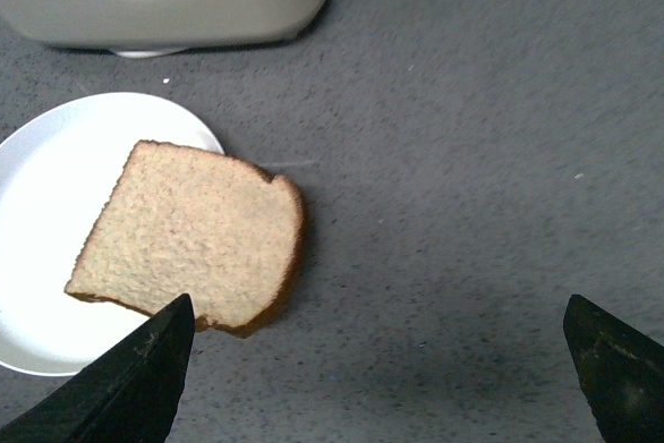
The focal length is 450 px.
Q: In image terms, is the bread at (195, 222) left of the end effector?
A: Yep
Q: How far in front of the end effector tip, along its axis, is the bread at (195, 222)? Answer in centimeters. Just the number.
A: 14.7
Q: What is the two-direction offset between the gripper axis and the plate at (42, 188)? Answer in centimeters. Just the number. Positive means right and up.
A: [-21.0, -7.5]
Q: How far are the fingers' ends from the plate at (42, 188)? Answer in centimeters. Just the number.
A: 29.8
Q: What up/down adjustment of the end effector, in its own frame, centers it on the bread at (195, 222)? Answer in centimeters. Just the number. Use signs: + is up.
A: -7.0
